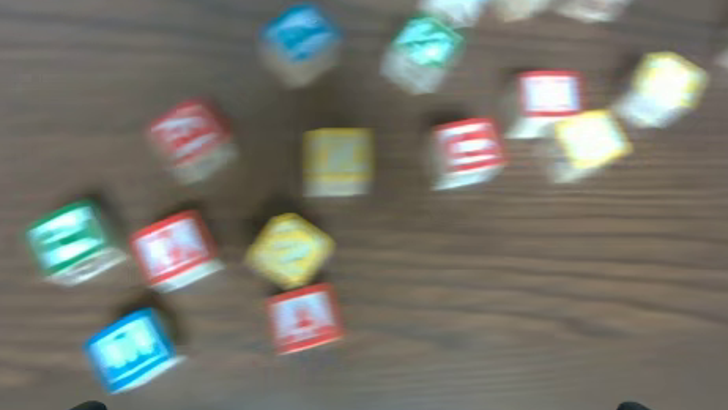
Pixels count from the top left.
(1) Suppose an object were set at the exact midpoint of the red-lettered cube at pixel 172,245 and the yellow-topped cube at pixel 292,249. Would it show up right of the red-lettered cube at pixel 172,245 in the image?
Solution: Yes.
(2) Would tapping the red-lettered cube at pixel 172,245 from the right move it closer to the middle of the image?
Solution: No.
